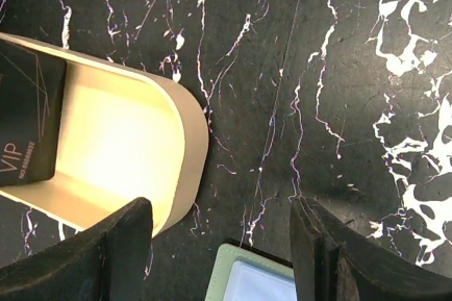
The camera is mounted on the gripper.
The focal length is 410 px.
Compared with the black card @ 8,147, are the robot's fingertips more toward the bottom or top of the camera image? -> Bottom.
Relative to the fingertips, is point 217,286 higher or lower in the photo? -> Lower.
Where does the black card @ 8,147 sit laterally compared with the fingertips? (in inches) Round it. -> Left 6 in.
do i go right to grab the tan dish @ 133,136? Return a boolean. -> False
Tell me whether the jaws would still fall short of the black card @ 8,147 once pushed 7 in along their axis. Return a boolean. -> False
